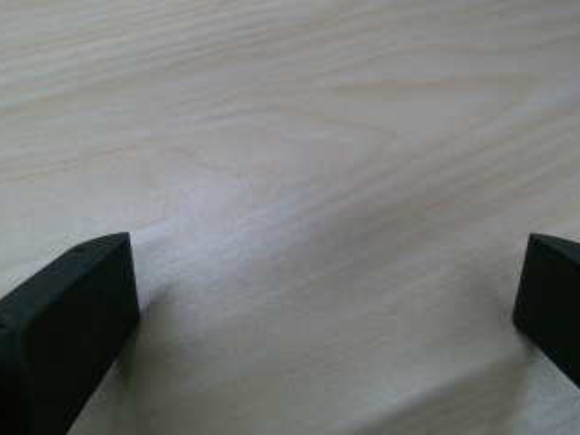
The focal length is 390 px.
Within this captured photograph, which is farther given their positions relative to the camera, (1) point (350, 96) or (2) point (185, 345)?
(1) point (350, 96)

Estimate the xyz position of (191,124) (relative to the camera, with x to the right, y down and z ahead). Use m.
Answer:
(-0.033, -0.031, 0.131)

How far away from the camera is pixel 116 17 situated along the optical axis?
6.10 inches

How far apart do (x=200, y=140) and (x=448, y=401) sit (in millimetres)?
103

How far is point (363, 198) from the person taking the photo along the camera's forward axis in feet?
0.396

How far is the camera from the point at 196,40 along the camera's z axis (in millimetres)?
151

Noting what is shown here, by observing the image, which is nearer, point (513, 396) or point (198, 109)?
point (513, 396)

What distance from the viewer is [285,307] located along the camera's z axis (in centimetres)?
10.5

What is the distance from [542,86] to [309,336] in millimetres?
129

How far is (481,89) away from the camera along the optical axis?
0.144 metres

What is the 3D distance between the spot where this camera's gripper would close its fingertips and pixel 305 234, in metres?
0.005

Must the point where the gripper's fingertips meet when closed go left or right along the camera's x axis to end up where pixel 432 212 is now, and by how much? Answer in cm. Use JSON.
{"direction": "right", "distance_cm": 3.4}

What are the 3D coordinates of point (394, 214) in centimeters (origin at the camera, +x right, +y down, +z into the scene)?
(3.1, -0.1, 11.9)

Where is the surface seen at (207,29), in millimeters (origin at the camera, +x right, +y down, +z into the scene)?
(-32, -73, 153)

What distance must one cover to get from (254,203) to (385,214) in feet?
0.129

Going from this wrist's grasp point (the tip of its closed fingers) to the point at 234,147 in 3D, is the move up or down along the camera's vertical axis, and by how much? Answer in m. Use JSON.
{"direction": "up", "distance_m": 0.030}

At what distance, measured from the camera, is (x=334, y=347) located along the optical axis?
10.2 centimetres

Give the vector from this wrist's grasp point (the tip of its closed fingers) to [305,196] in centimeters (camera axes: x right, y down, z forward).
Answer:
(-0.4, -1.4, 0.7)

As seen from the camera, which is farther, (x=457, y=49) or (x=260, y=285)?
(x=457, y=49)

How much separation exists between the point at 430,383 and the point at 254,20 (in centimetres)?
14.2

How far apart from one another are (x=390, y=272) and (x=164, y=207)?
2.69 inches

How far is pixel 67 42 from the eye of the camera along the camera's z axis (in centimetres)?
14.8

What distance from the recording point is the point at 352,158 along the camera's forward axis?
0.418ft

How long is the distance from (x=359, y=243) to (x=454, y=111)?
64mm

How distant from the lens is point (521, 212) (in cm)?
12.1
